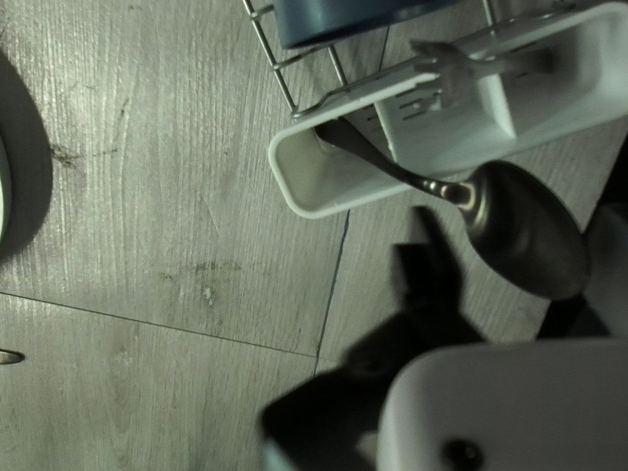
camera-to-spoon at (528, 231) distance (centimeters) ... 14.2
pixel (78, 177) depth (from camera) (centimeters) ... 34.1
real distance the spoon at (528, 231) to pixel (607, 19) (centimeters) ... 10.2
